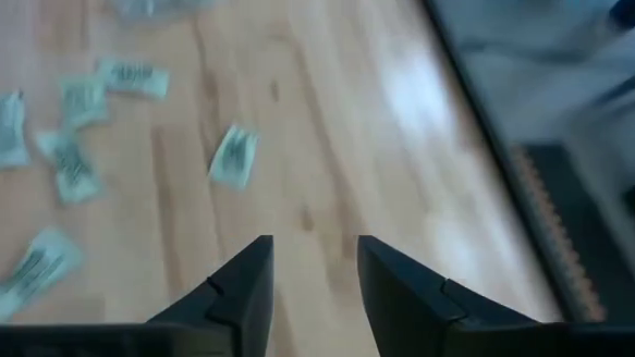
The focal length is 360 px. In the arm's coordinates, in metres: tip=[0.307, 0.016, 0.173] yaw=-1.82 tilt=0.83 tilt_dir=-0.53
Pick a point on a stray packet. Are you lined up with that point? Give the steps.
Stray packet: at (53, 257)
Going straight down, the gripper lands at: (232, 314)
Offset right in the image ≈ -0.129 m
Offset up in the image ≈ 0.032 m
Image right, in the arm's axes = (cos(yaw), sin(yaw)) = (cos(-1.82), sin(-1.82)) = (-0.247, -0.969)
Image up, in the arm's axes = (-sin(yaw), cos(yaw)) = (0.969, -0.247)
Move = offset right × image right + offset up × image up = -0.129 × (-0.247, -0.969) + 0.032 × (0.969, -0.247) = (0.063, 0.117) m
New position = tip + move = (0.307, 0.016) + (0.063, 0.117) = (0.370, 0.133) m
Length of the move = √(0.063² + 0.117²) = 0.133 m
Lined up (within 0.02 m)? 0.133 ≥ 0.02, so no
